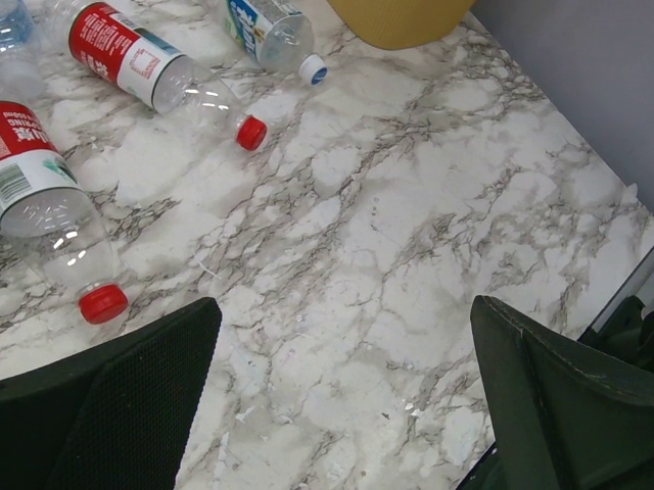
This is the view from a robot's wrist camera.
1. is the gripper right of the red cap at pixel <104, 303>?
Yes.
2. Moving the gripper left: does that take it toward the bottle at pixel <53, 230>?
Yes.
